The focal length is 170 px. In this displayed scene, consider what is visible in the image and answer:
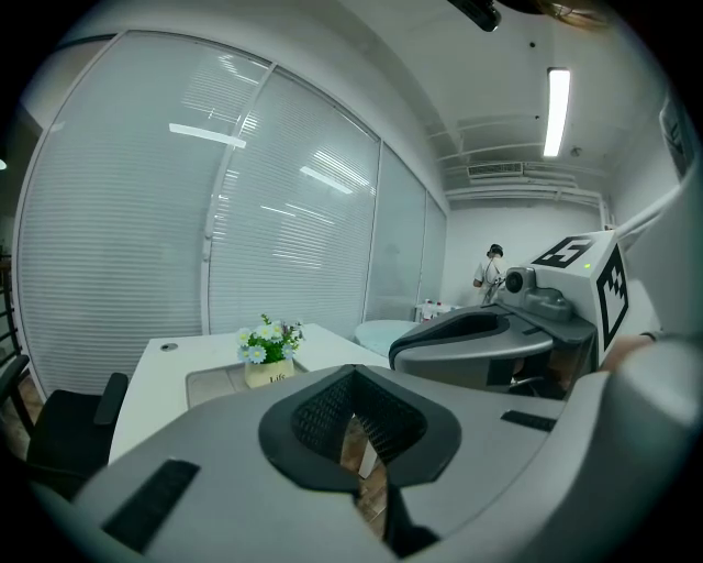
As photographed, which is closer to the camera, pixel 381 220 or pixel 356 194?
pixel 356 194

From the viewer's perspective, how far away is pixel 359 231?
4.116ft

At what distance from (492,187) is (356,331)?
3098 millimetres

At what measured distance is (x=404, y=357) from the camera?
0.328 feet

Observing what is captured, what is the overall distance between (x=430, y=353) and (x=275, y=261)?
905 millimetres

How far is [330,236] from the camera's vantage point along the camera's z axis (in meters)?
1.077

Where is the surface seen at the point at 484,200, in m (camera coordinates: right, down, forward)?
(2.512, -1.550, 2.451)

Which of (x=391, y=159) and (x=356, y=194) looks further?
(x=391, y=159)

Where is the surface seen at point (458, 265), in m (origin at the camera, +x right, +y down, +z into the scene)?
(1.941, -0.311, 2.712)

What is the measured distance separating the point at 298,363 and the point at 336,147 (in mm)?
1330

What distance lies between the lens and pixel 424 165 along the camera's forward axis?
1.955 meters

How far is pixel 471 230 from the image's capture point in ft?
8.537

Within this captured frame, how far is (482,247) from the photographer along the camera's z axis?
96.82 inches

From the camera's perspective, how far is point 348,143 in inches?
41.74

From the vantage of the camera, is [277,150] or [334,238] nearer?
[277,150]

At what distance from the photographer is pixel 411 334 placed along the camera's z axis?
4.97 inches

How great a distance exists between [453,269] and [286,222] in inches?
115.52
